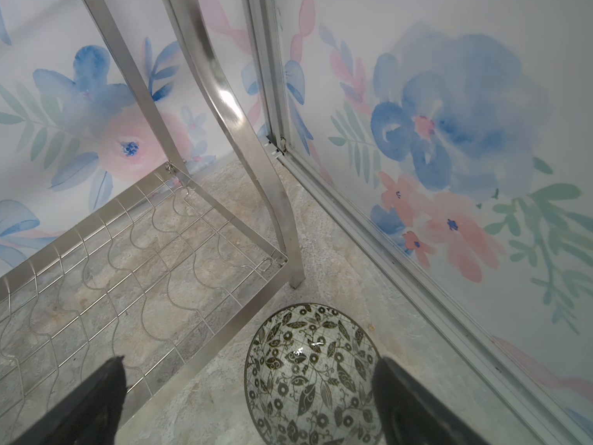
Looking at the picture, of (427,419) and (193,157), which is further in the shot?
(193,157)

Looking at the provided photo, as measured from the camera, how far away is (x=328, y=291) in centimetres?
32.5

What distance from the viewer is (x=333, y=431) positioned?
0.773ft

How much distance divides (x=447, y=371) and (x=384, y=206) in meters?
0.186

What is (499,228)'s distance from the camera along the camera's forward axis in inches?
10.15

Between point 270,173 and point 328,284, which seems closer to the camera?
point 270,173

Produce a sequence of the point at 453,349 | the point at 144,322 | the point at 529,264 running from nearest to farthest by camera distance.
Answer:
the point at 529,264
the point at 453,349
the point at 144,322

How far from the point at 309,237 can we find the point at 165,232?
22.7cm

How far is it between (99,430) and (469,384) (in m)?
0.307

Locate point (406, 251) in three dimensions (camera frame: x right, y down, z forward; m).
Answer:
(0.145, 0.037, 0.390)

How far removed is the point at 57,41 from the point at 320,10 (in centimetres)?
31.1

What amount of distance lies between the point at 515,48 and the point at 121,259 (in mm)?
472

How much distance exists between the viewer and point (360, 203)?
1.412 ft

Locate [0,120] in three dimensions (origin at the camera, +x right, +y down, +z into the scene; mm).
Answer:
(-377, -123, 271)

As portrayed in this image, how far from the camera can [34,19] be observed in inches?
9.66

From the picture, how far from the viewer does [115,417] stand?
67 mm

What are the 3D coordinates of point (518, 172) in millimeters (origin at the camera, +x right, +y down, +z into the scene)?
(158, -34, 223)

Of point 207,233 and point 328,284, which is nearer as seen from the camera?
point 328,284

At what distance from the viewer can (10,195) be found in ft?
1.054

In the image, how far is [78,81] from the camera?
30.0cm

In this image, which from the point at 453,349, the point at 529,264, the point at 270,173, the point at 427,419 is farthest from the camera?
the point at 453,349

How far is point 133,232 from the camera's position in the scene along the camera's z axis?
1.310ft

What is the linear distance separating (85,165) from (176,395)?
34.5 centimetres
